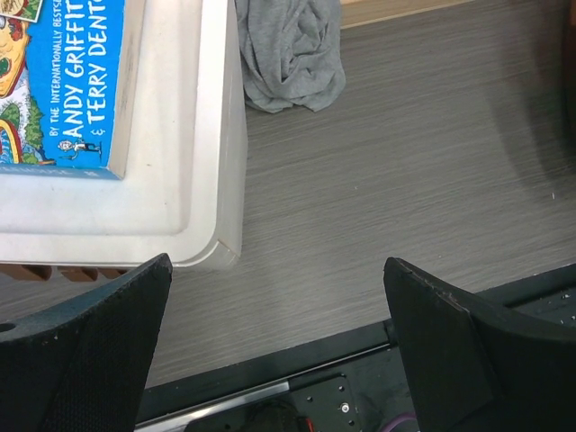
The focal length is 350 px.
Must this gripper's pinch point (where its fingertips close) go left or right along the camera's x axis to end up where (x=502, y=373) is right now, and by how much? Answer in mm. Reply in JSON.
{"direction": "right", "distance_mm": 47}

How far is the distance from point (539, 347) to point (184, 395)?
1.446 ft

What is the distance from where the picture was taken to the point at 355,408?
1.396 feet

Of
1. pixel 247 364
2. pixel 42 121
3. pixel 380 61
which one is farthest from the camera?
pixel 380 61

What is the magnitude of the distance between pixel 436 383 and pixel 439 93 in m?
0.50

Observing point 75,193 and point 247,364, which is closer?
point 75,193

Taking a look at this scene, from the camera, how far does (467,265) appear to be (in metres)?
0.47

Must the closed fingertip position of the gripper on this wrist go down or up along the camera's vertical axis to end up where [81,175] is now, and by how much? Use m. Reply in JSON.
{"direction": "up", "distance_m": 0.042}

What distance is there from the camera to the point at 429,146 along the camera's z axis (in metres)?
0.49

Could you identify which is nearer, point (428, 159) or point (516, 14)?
point (428, 159)

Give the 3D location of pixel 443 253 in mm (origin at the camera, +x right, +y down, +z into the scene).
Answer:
(205, 47, 468)

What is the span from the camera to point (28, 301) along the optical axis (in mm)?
418

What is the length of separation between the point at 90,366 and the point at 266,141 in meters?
0.41

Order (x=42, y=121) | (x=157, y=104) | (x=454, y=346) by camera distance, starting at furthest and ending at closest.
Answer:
(x=157, y=104) → (x=42, y=121) → (x=454, y=346)

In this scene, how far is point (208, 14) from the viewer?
0.20m

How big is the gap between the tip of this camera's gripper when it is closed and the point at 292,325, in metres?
0.31

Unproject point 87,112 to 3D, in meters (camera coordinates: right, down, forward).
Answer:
(-0.109, -0.057, 0.190)

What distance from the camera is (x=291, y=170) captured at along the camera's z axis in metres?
0.47

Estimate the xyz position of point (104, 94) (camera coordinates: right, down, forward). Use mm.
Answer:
(-101, -68, 192)

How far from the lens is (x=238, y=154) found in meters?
0.36

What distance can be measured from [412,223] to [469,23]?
326 millimetres

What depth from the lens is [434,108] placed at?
0.50 meters

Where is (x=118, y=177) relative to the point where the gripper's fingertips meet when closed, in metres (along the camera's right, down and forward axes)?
(-0.095, -0.041, 0.053)

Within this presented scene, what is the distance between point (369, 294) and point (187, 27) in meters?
0.36

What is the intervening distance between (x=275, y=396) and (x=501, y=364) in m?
0.39

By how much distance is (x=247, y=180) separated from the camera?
18.24 inches

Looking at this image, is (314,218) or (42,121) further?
(314,218)
